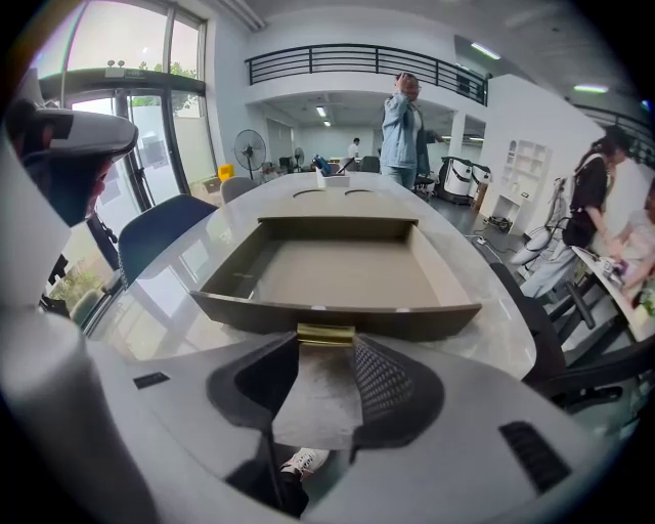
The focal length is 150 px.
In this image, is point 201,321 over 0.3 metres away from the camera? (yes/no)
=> No.
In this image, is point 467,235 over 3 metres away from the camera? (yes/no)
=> No.
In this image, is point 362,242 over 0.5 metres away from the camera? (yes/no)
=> No.
